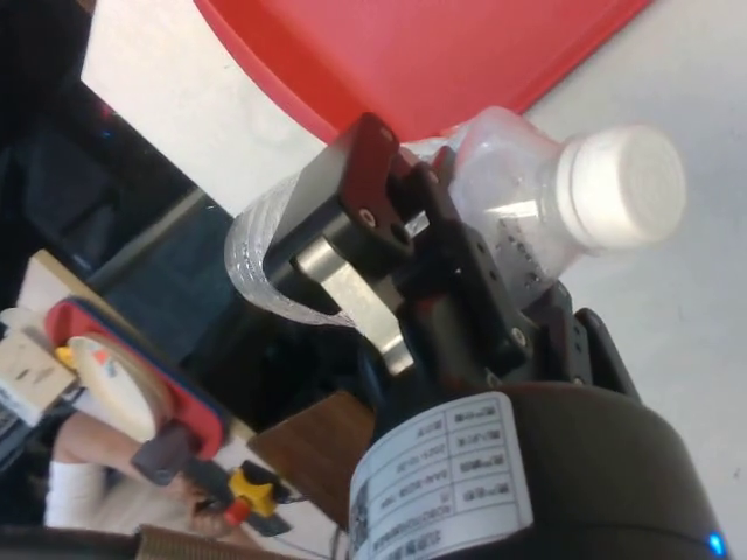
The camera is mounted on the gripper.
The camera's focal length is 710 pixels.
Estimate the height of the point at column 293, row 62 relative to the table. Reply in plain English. Its height is 1.5cm.
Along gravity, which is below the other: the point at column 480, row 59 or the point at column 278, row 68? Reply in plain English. The point at column 480, row 59 is lower.
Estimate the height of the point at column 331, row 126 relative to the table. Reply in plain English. Its height is 2.8cm.
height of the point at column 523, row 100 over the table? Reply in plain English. Its height is 1.5cm.
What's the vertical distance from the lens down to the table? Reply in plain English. It's 36.5cm up.
